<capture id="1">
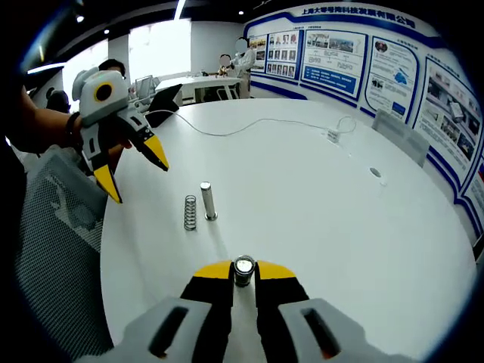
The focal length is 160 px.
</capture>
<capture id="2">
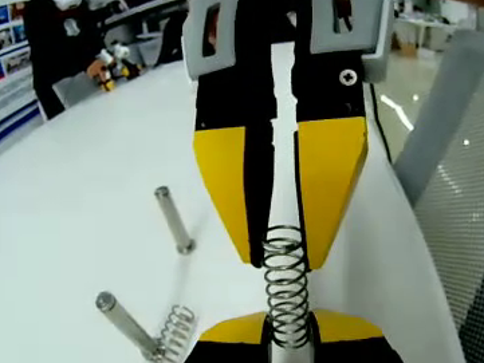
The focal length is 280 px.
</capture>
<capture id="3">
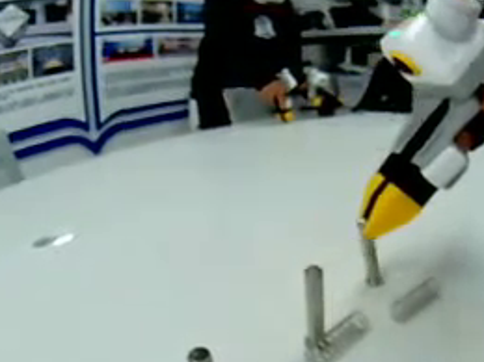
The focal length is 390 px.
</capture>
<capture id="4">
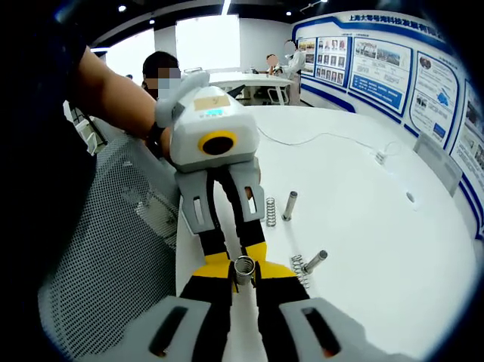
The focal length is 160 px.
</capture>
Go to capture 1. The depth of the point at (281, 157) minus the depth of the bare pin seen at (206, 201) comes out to 15 centimetres.
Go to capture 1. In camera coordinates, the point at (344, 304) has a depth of 12 centimetres.
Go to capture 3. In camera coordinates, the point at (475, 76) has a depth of 23 centimetres.
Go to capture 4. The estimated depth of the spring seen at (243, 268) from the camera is 12 centimetres.
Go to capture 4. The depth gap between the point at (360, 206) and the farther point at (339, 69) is 174 centimetres.
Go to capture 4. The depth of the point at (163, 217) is 26 centimetres.
